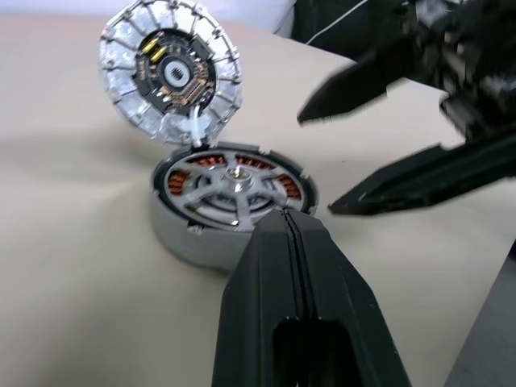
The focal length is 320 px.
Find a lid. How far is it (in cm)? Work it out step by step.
Pixel: (171, 64)
Opposite edges: (102, 72), (240, 72)
Span in the image = 240 - 102 = 138 px
Actual span ~ 8.8 cm
Distance from the camera = focal length * actual span / span in the image = 320 * 8.8 / 138 = 20.4 cm
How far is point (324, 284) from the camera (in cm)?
6.3
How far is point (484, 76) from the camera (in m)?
0.12
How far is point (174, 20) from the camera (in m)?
0.19
